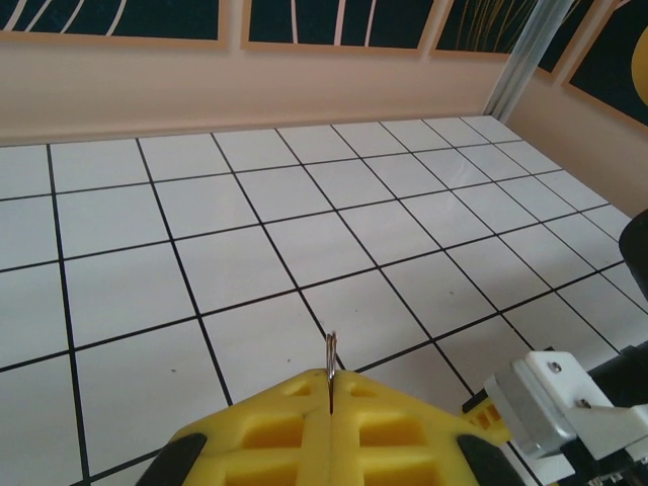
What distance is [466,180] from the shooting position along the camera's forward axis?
629 mm

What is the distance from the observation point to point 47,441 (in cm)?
26.5

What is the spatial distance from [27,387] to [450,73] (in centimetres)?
79.7

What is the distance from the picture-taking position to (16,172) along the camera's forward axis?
1.434 feet

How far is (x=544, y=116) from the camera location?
0.813m

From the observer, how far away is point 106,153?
49.2 cm

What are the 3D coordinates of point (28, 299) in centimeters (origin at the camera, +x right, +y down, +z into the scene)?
(-24.8, 4.6, 33.5)

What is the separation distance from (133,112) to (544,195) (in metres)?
0.637

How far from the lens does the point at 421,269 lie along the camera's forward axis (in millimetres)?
462

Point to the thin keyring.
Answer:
(331, 354)

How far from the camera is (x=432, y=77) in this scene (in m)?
0.757

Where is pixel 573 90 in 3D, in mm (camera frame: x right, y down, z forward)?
(480, -295, 757)

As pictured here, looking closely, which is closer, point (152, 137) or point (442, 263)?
point (442, 263)

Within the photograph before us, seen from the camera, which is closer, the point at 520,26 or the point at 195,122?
the point at 195,122

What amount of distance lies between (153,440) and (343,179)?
39.0 cm

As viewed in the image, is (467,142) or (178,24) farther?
(467,142)

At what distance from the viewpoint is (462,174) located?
63.9 centimetres

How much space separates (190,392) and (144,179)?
0.901ft
